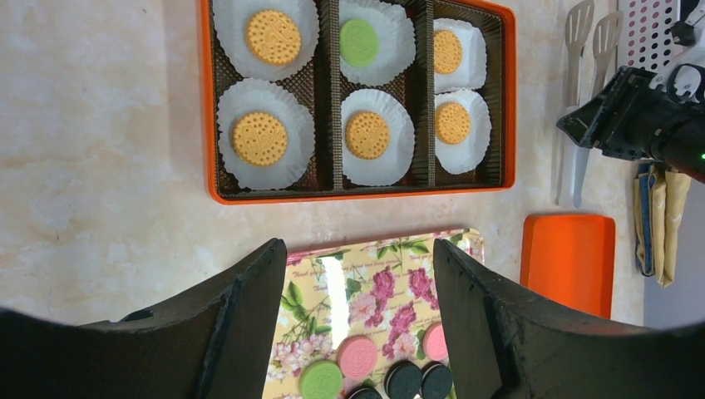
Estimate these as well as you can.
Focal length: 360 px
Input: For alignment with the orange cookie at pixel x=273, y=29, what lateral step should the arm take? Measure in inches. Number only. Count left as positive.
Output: 3.0
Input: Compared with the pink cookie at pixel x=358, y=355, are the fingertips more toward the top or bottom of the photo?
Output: top
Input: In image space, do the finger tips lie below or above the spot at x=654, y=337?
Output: above
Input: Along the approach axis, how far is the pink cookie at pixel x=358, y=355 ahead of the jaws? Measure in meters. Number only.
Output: 0.036
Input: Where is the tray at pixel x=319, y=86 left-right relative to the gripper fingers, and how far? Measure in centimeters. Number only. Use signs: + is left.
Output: 3.7
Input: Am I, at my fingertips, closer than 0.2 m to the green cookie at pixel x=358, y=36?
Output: no
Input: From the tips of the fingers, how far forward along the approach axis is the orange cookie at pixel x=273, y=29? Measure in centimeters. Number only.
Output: 23.8
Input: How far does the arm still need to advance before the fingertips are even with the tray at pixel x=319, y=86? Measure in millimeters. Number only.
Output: 214
